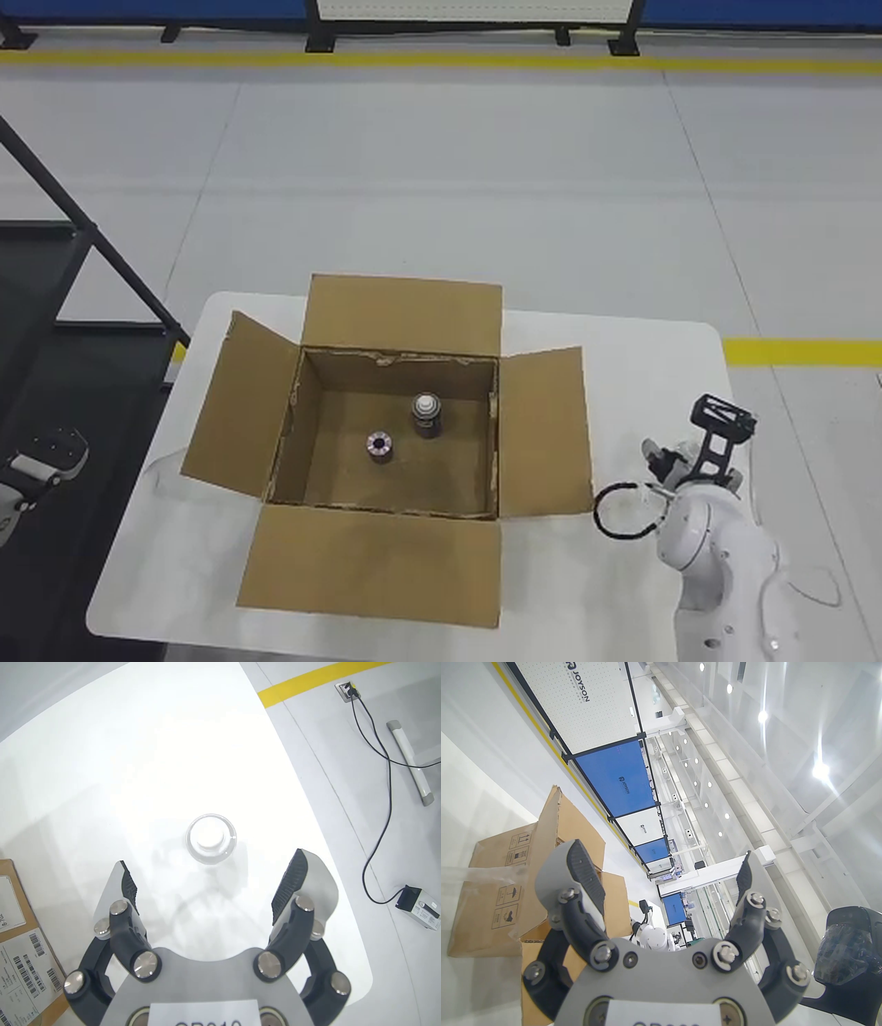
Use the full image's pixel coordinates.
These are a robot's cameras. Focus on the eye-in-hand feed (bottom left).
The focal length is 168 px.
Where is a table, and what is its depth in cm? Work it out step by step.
Location: (138, 749)
Edge pixels: (41, 923), (308, 802)
Apparent size = √((308 - 41)² + (923 - 802)²) = 293 px
Real size ≈ 41.2 cm
Depth = focal length · real size / apparent size = 168 · 41.2 / 293 = 23.6 cm
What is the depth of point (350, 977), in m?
0.218
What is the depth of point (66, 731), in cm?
22.2
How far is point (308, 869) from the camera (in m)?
0.084
